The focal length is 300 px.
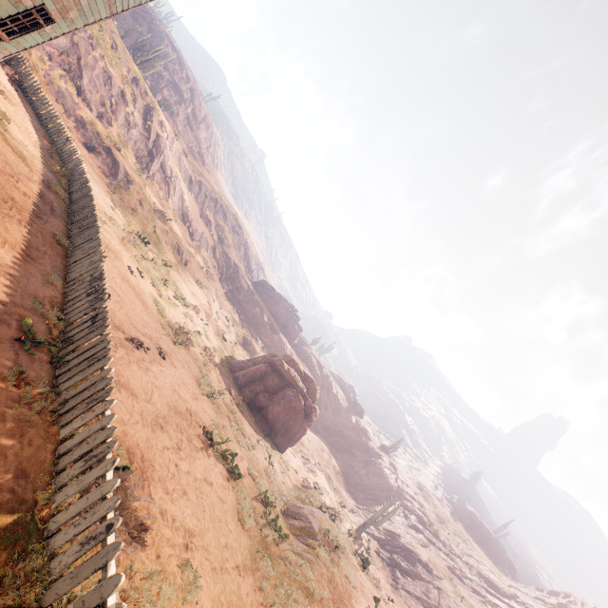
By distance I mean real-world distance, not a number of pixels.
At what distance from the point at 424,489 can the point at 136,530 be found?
68777 mm

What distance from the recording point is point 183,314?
1969 centimetres

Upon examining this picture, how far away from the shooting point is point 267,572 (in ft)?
25.0

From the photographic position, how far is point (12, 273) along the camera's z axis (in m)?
6.00

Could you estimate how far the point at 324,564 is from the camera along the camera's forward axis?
32.6 feet

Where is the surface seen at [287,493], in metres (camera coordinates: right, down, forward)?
(-0.90, 10.29, 16.50)

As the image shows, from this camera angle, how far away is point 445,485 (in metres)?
69.1

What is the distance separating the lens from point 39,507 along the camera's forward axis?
3449 mm

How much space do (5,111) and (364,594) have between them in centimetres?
2260

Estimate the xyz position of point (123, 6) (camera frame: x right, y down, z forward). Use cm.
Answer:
(-597, -982, 1002)

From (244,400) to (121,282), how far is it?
42.1 ft

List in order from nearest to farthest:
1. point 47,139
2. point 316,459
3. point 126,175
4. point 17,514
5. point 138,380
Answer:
point 17,514 → point 138,380 → point 47,139 → point 126,175 → point 316,459

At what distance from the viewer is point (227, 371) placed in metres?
21.9

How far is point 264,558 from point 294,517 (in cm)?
494

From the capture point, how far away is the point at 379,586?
538 inches

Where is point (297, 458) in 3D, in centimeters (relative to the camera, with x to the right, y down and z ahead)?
(-60, 1496, 2945)

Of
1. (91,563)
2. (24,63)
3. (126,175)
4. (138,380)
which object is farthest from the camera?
(126,175)

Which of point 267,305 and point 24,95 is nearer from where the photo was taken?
point 24,95

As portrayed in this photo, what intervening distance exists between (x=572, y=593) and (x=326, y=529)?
64594 mm

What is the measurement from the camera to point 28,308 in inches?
229

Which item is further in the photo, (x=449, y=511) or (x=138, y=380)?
(x=449, y=511)

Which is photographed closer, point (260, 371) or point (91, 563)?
point (91, 563)

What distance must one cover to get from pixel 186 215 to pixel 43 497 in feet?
129
